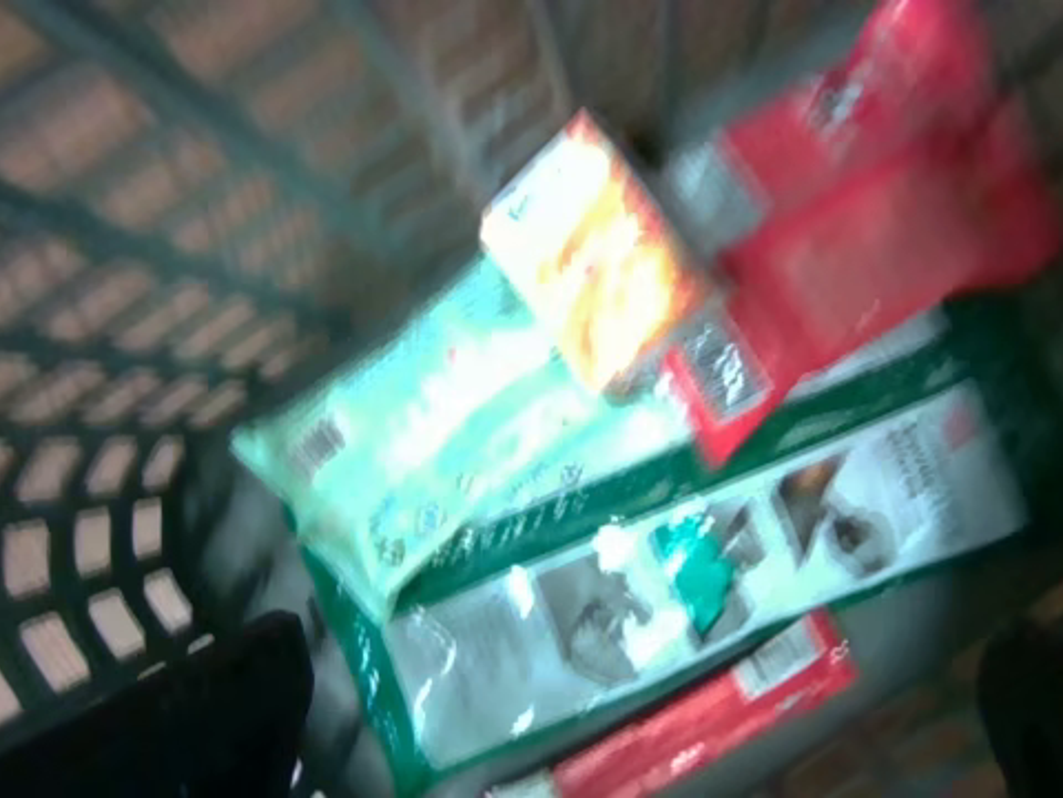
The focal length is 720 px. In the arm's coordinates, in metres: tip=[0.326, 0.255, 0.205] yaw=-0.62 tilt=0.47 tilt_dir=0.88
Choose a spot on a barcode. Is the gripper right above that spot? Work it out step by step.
Barcode: at (782, 657)
Spot straight below the gripper: (618, 493)
Gap right in the picture ≈ 0.065 m
Gap up in the picture ≈ -0.063 m
Picture right, in the arm's axes = (cos(yaw), sin(yaw)) = (cos(-0.62), sin(-0.62)) = (0.814, -0.581)
Picture up, in the arm's axes = (-sin(yaw), cos(yaw)) = (0.581, 0.814)
Move = gap right · picture right + gap up · picture up = 0.065 · (0.814, -0.581) + (-0.063) · (0.581, 0.814) = (0.016, -0.089) m
Goal = tip + move = (0.326, 0.255) + (0.016, -0.089) = (0.342, 0.166) m
Distance to move = √(0.016² + (-0.089)²) = 0.090 m
Lined up (within 0.02 m)? 0.090 ≥ 0.02, so no
